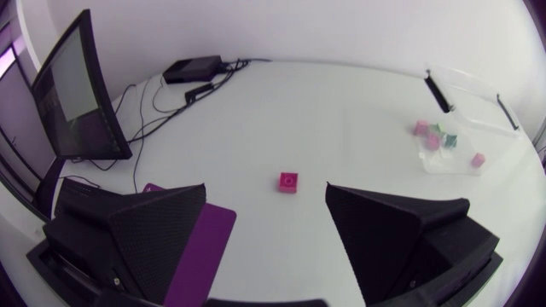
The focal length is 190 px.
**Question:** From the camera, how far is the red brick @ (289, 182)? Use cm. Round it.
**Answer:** 34 centimetres

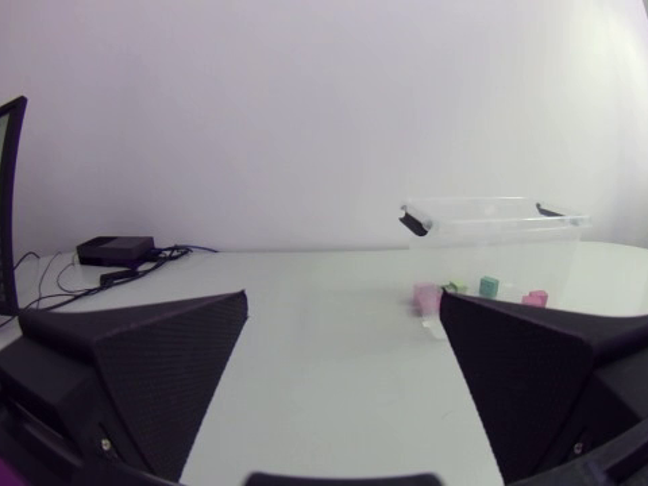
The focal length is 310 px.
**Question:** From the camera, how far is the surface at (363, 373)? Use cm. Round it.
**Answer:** 35 centimetres

